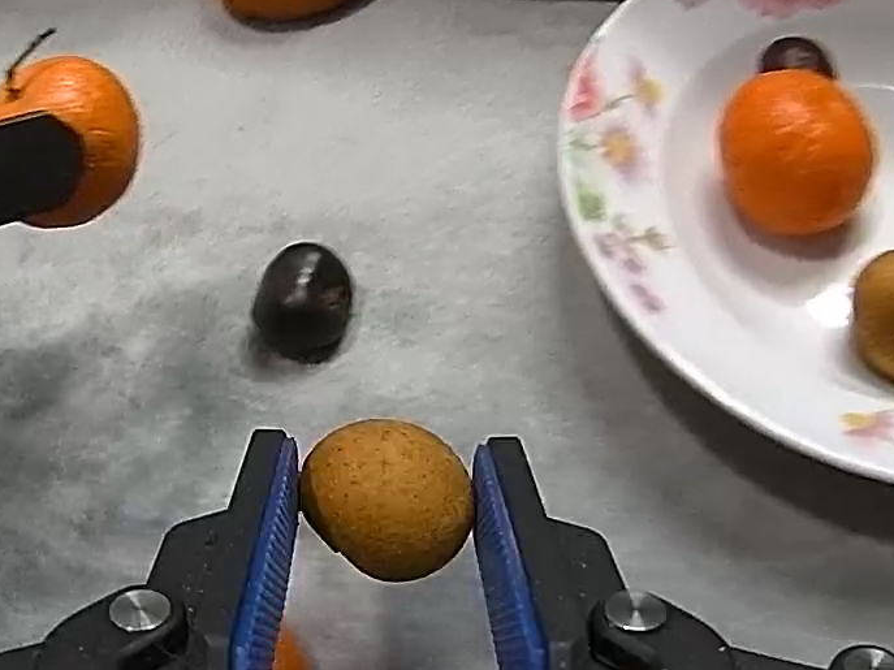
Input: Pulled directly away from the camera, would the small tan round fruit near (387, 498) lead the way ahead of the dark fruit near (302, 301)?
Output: no
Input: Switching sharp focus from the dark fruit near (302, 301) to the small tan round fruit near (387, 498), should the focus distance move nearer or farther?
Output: nearer
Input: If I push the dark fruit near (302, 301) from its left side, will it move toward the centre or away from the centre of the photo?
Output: toward the centre
